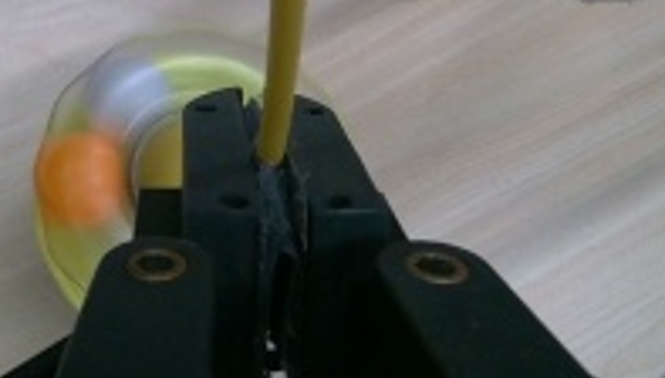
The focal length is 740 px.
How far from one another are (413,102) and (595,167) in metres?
0.075

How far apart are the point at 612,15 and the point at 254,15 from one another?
5.86 inches

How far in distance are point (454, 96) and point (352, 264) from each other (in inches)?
8.10

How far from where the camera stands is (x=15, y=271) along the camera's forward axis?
22.0 cm

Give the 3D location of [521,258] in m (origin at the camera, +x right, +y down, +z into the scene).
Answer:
(0.065, 0.024, 0.283)

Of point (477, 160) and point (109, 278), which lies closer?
point (109, 278)

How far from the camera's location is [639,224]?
11.91 inches

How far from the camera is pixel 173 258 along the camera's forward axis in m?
0.077

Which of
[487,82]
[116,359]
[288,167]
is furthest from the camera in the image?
[487,82]

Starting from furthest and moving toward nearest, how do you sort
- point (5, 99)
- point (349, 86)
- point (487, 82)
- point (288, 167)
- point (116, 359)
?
1. point (487, 82)
2. point (349, 86)
3. point (5, 99)
4. point (288, 167)
5. point (116, 359)

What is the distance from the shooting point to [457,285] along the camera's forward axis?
0.077m

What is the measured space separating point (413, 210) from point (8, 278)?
0.458ft

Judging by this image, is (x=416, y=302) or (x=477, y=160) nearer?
(x=416, y=302)

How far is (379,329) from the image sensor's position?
0.078 meters

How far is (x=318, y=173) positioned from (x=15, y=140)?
0.164 m

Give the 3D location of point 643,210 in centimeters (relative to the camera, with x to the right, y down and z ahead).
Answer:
(11.4, 0.7, 30.4)

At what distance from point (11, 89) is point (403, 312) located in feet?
0.639

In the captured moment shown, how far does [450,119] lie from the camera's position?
0.924 ft

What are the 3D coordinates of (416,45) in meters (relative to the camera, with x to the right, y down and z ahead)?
(0.031, -0.054, 0.282)

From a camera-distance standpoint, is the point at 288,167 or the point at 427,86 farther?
the point at 427,86

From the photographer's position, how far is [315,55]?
26.6 centimetres

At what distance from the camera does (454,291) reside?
3.01 inches

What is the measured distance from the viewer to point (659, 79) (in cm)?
31.7
